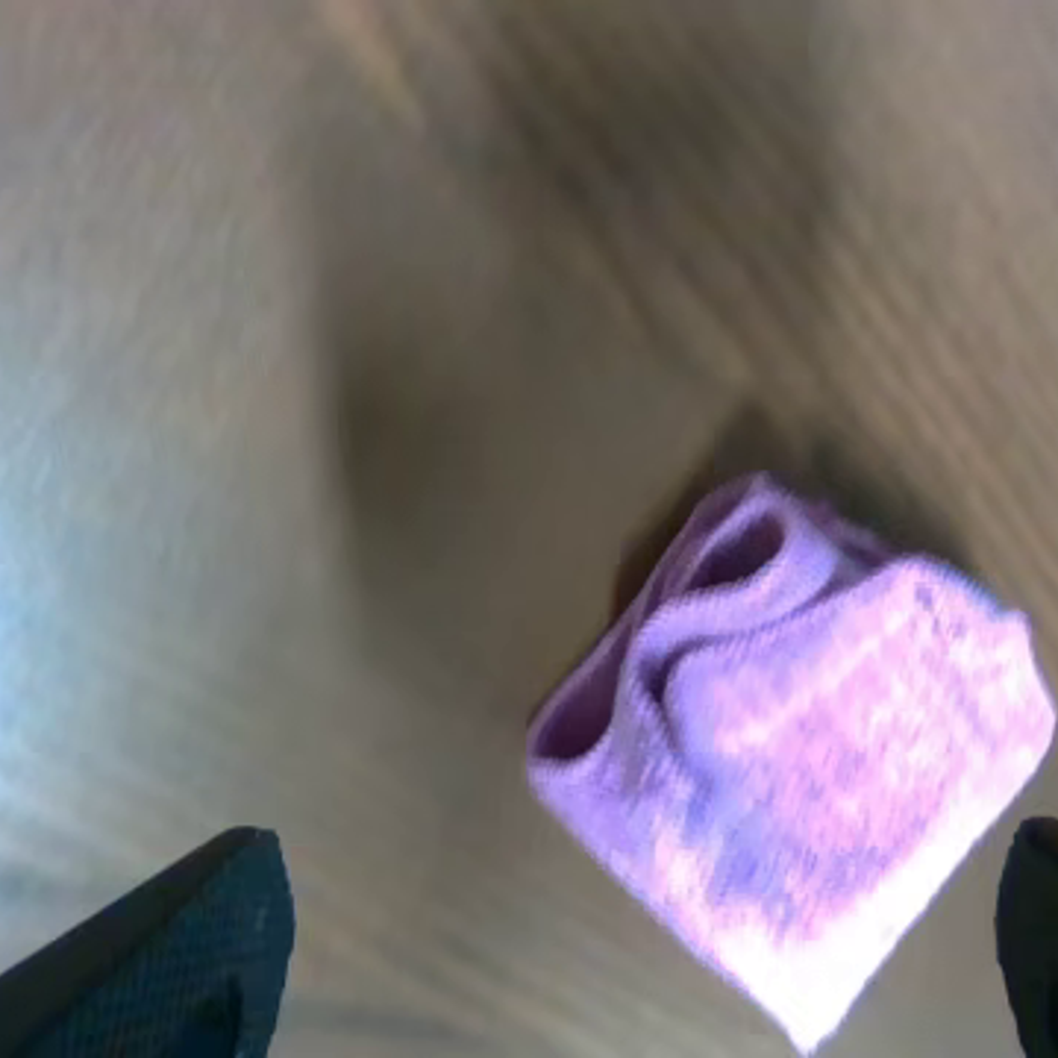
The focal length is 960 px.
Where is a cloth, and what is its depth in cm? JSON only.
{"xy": [792, 733], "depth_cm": 25.1}
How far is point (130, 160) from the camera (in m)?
0.200
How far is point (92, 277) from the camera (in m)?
0.200
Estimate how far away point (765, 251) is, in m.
0.275
